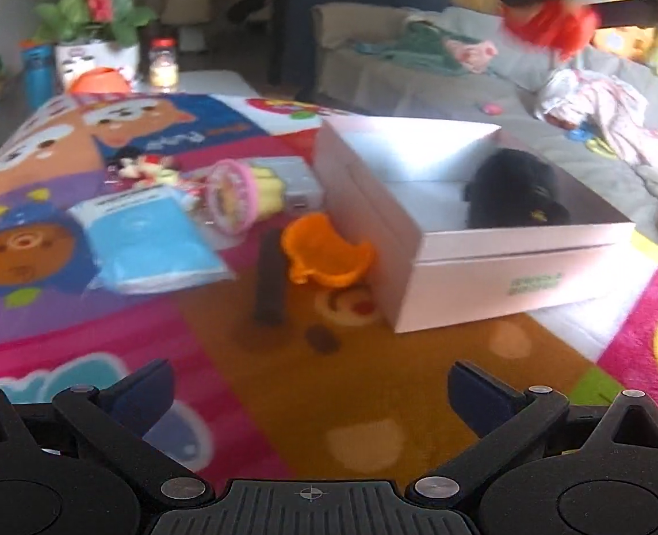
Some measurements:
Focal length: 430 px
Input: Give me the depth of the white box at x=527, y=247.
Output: 0.249 m
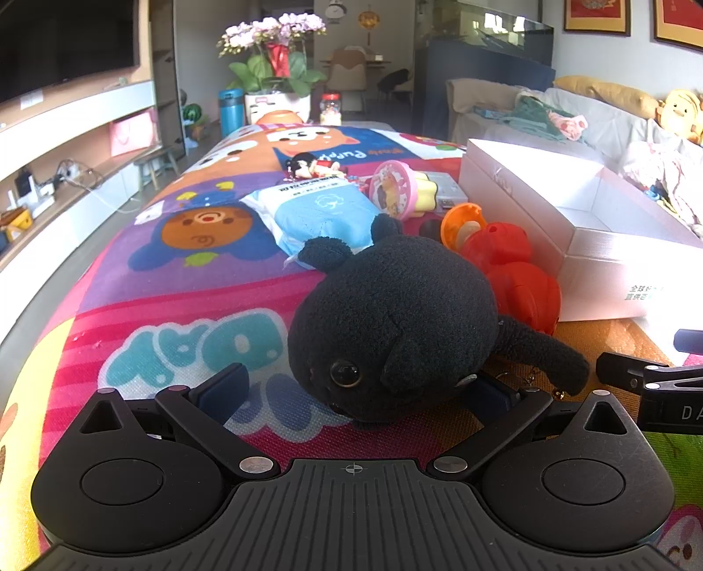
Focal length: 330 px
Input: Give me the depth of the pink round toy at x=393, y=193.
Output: 0.262 m
